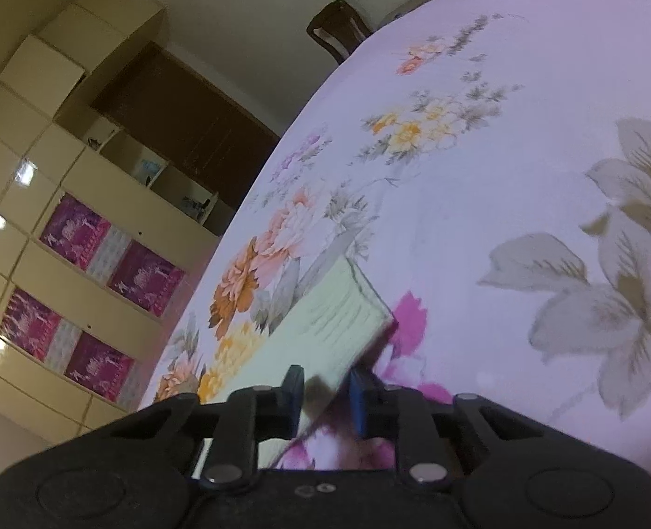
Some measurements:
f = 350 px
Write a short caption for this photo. Gripper reaching for pale green cloth
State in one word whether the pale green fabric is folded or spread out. Folded
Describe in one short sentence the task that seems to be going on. A gripper is handling a pale green piece of fabric on a floral-covered surface.
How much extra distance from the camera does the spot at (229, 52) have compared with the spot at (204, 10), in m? 0.422
